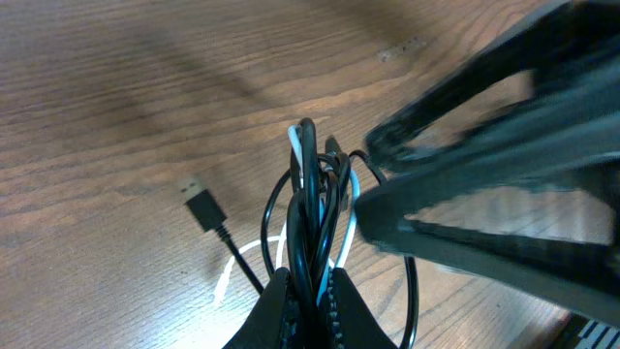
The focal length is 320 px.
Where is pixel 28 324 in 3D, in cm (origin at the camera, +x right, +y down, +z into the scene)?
(-20.3, 10.7, 22.4)

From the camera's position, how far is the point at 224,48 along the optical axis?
31.1 centimetres

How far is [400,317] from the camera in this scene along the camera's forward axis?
339 mm

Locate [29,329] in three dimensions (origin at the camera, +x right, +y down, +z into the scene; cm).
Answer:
(-20.2, 11.0, 22.4)

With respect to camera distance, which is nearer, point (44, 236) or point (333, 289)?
point (333, 289)

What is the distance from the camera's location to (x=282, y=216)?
0.307 m

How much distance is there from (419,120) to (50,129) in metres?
0.279

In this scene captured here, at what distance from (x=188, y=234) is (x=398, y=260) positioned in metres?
0.221

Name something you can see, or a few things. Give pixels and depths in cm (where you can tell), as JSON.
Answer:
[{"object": "black USB plug", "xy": [201, 206], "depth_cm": 28.0}, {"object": "white strand", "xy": [347, 237]}]

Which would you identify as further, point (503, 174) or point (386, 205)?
point (386, 205)

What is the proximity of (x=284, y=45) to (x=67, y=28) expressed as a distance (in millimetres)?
192

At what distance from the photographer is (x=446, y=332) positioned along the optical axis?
1.176 feet

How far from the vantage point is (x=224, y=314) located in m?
0.274

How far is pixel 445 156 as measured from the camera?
0.073 m

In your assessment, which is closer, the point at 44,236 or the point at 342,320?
the point at 342,320

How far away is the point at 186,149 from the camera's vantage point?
0.928ft

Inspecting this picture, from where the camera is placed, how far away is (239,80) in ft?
1.023

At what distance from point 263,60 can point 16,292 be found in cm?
27.8
